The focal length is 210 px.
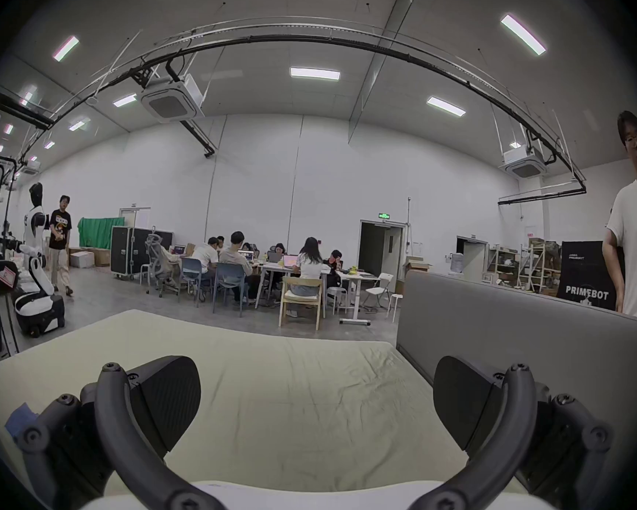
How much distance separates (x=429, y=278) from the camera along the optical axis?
0.970 m

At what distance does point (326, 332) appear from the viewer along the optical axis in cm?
274.1

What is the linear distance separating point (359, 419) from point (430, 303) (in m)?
0.631

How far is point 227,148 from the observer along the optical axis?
5831 millimetres

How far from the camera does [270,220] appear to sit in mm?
5991

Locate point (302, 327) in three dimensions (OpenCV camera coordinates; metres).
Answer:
(-0.233, 1.037, 2.882)

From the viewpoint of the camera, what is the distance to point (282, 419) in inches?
22.03

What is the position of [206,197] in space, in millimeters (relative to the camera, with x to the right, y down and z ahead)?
(-3505, -1825, 5814)

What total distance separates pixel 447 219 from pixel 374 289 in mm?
4641

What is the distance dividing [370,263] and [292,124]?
17.852 ft

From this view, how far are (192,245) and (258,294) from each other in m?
2.039

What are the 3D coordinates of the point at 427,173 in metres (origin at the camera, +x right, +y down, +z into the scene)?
(3.804, -2.848, 6.394)

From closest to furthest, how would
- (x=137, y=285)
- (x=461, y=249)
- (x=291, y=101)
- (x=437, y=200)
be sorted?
1. (x=137, y=285)
2. (x=291, y=101)
3. (x=437, y=200)
4. (x=461, y=249)

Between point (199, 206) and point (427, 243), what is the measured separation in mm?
7493

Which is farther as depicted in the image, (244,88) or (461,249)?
(461,249)

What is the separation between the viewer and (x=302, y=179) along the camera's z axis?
238.04 inches

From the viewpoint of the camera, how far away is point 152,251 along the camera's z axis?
308.3 cm

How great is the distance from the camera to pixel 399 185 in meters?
6.308

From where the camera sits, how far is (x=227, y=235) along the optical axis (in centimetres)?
589.4

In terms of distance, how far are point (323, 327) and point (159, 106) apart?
463.5cm

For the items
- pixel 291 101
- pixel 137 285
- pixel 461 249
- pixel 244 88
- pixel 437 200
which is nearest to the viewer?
pixel 137 285

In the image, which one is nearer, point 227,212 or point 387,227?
point 227,212

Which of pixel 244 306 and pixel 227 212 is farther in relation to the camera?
pixel 227 212
